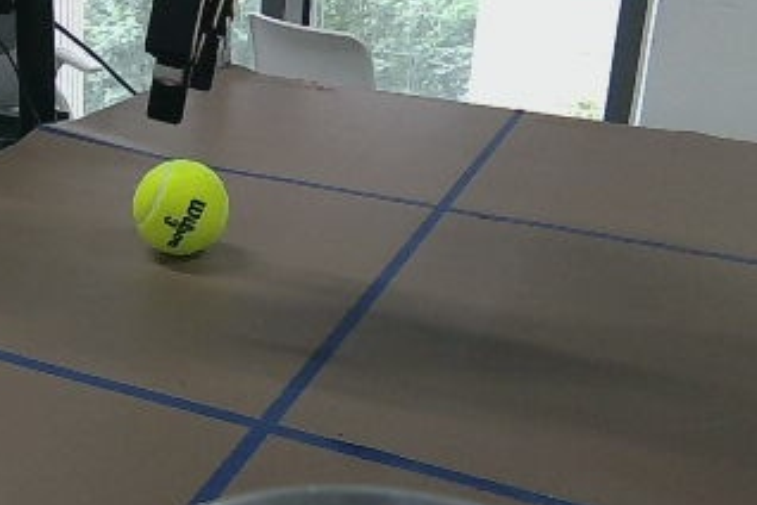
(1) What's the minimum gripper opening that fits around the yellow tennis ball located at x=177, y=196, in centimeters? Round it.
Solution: approximately 7 centimeters
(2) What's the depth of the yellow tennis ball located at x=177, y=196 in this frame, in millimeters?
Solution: approximately 763 millimeters
